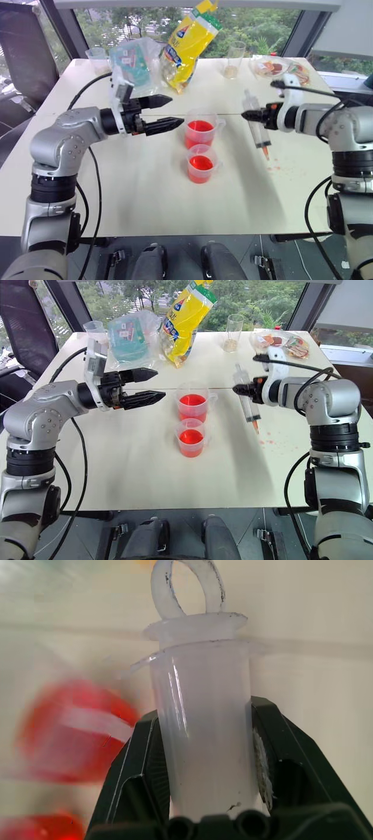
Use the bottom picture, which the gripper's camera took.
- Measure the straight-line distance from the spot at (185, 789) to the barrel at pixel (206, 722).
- roughly 2.4 centimetres
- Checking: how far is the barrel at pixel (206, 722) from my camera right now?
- roughly 7.6 centimetres
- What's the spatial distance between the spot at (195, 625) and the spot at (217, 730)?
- roughly 3.4 centimetres
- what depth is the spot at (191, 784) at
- roughly 8.0 centimetres
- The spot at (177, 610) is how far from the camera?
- roughly 7.9 centimetres
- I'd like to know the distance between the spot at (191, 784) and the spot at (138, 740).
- roughly 2.4 centimetres
